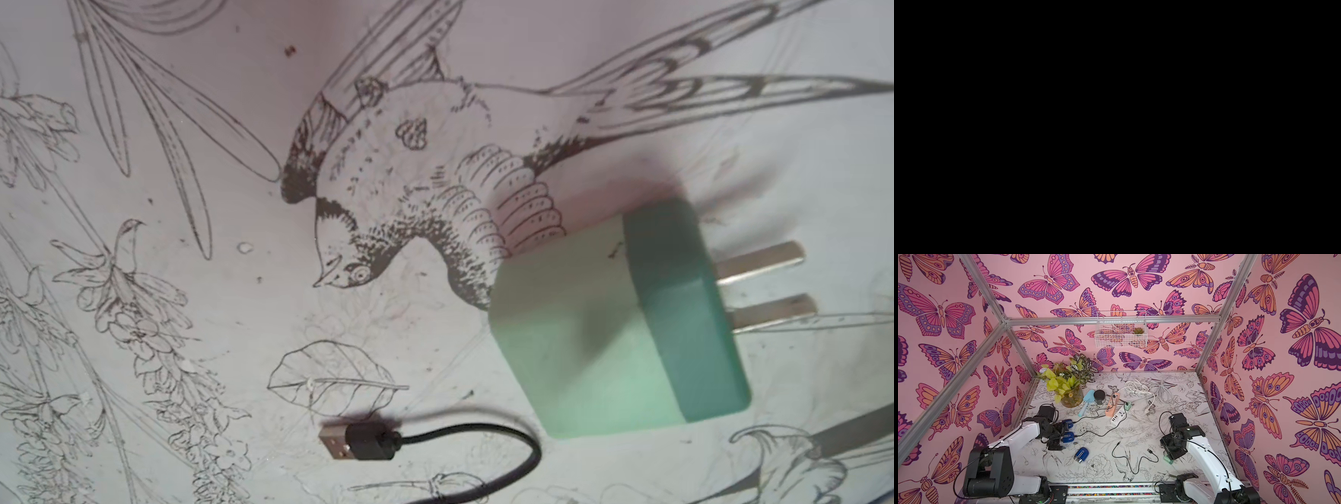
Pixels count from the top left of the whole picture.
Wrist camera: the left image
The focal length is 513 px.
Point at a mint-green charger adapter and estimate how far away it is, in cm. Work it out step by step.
Position in the image: (614, 324)
Endpoints: (612, 218), (693, 421)
Apparent span = sqrt((693 - 612)^2 + (421 - 218)^2) = 219 px
True span ≈ 4.4 cm
Depth = focal length * true span / apparent span = 513 * 4.4 / 219 = 10.3 cm
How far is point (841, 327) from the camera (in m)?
0.122
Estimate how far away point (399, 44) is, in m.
0.109
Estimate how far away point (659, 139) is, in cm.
10.8
